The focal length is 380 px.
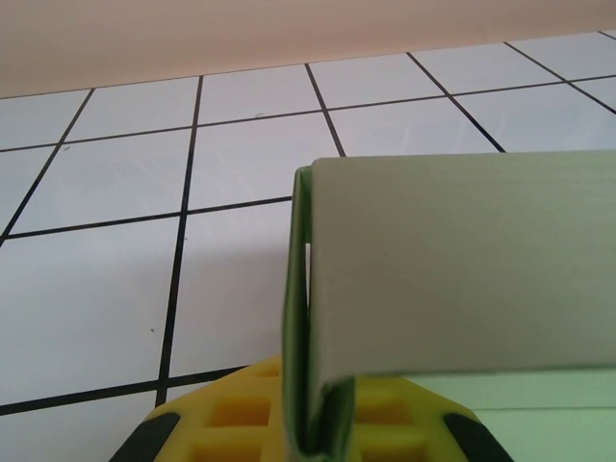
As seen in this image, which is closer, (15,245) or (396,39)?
(15,245)

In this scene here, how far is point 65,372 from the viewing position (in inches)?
5.88

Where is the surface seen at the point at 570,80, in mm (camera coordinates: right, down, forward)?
(215, -125, 307)

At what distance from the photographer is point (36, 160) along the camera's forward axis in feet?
0.87

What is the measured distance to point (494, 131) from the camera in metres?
0.26

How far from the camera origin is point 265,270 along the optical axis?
0.595 feet

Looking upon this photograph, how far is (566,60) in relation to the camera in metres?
0.34

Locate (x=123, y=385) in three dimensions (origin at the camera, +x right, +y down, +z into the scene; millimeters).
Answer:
(-70, 58, 144)

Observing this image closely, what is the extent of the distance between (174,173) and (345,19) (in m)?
0.25

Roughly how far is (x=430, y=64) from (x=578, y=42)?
15.4 cm

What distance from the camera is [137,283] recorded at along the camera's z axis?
180 millimetres

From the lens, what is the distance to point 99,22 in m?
0.35

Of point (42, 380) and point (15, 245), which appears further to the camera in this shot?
point (15, 245)

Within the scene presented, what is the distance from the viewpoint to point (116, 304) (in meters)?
0.17

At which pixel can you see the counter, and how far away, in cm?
(115,289), 17.8 cm

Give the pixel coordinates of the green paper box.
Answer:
(462,260)

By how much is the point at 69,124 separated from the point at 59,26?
0.12m

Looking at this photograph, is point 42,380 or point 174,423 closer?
point 174,423

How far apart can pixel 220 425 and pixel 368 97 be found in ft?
0.93
